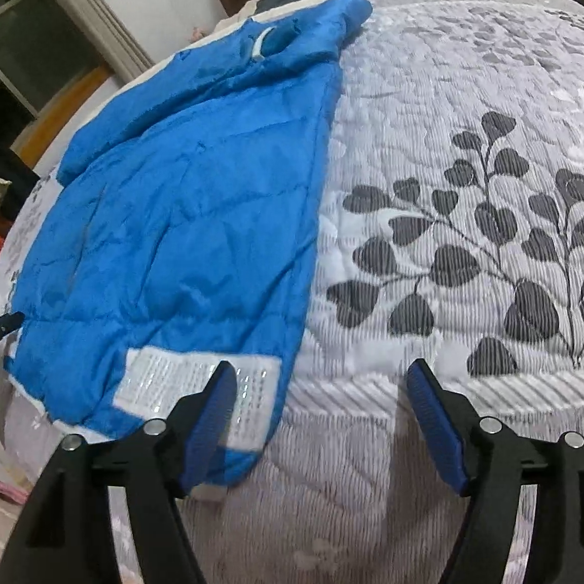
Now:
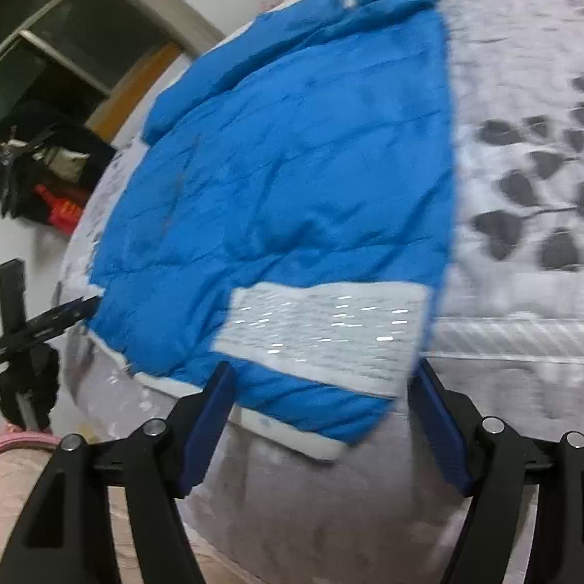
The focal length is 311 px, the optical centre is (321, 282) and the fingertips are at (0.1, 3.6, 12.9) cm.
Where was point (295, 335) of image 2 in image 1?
[174, 396]
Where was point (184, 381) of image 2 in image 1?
[94, 430]
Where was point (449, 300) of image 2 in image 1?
[304, 364]
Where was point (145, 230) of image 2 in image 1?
[55, 281]
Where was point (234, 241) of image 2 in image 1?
[127, 304]
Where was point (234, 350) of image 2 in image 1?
[128, 407]
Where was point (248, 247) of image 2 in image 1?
[137, 312]
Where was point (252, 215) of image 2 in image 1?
[140, 281]
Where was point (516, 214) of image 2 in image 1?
[369, 283]
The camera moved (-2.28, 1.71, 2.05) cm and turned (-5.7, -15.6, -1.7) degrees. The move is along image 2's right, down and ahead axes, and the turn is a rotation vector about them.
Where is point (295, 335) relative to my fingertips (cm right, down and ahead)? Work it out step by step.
In image 1: (174, 396)
Lens distortion: too large to triangulate
Estimated depth ≈ 13.6 cm
Right of the camera = (x − centre x) × depth / focal length = (295 − 321) × 13.6 / 311 = -1.1 cm
Down from the camera = (y − centre y) × depth / focal length = (335 − 282) × 13.6 / 311 = 2.3 cm
From the fingertips = (right, down, depth) − fingertips = (-1.1, 2.3, 13.6) − (0.1, 3.6, 12.9) = (-1.2, -1.3, 0.7) cm
Between the fingers? maybe
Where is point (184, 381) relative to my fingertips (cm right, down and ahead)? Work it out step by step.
In image 1: (94, 430)
Lens distortion: too large to triangulate
Estimated depth ≈ 16.4 cm
Right of the camera ≈ -8.1 cm
Down from the camera ≈ 5.8 cm
From the fingertips = (right, down, depth) − fingertips = (-8.1, 5.8, 16.4) − (0.1, 3.6, 12.9) = (-8.2, 2.2, 3.5) cm
Between the fingers? no
